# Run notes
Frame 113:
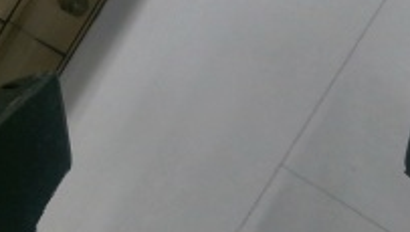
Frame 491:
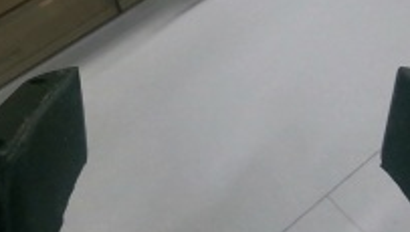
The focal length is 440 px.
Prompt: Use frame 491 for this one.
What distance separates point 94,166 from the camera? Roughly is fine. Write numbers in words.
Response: one hundred sixty-four millimetres

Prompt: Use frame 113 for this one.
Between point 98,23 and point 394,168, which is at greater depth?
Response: point 98,23

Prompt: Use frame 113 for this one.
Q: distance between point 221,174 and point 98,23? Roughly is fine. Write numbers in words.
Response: one hundred ten millimetres

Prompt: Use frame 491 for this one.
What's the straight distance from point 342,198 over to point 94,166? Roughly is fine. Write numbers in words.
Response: ninety-one millimetres

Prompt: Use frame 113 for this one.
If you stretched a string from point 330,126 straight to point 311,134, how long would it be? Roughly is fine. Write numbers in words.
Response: six millimetres

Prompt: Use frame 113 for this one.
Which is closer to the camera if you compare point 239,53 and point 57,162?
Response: point 57,162

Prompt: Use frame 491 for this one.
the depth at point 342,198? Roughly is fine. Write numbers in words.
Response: one hundred fifty millimetres

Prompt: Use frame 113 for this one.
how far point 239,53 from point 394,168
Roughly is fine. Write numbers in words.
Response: seventy-two millimetres

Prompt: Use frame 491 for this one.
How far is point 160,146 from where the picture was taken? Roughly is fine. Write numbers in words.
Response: one hundred sixty-six millimetres

